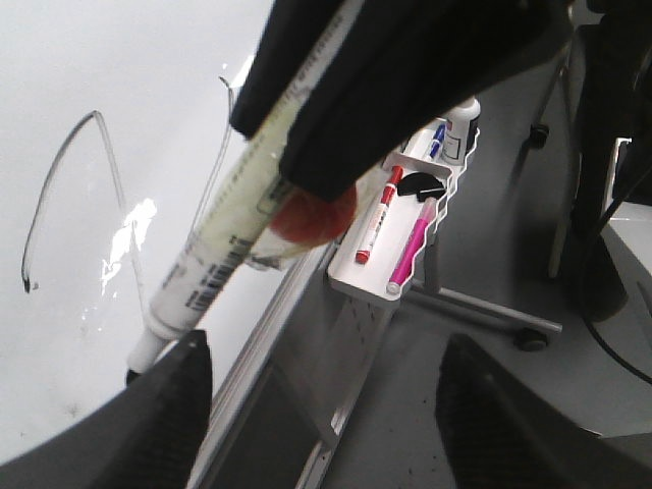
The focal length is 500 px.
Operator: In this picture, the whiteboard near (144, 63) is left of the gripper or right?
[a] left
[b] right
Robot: a
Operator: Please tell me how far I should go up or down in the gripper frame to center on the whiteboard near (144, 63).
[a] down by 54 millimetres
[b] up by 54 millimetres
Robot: b
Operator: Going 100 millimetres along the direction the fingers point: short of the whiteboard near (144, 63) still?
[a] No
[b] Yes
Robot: b
